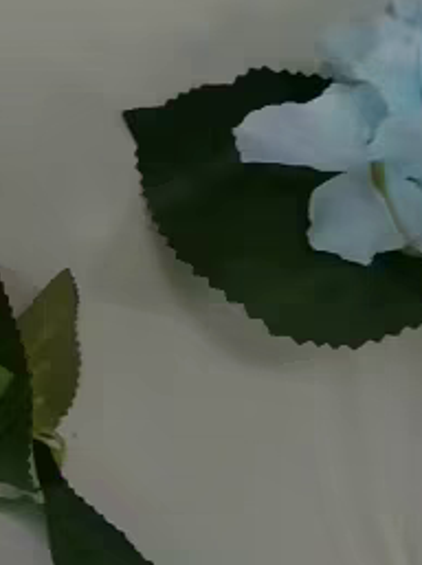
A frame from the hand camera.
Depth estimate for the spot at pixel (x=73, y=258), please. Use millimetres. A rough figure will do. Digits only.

252

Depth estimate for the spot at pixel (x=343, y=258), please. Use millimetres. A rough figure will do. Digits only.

245

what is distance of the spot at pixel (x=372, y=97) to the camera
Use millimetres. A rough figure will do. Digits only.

224

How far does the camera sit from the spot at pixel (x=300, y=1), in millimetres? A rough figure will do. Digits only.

259

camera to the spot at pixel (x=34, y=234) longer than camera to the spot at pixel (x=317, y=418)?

No.

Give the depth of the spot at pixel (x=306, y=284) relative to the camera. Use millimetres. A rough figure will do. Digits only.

246

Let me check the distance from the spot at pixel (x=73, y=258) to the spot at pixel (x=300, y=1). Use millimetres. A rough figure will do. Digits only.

104

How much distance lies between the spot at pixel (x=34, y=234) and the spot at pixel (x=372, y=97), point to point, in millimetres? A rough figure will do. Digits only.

101

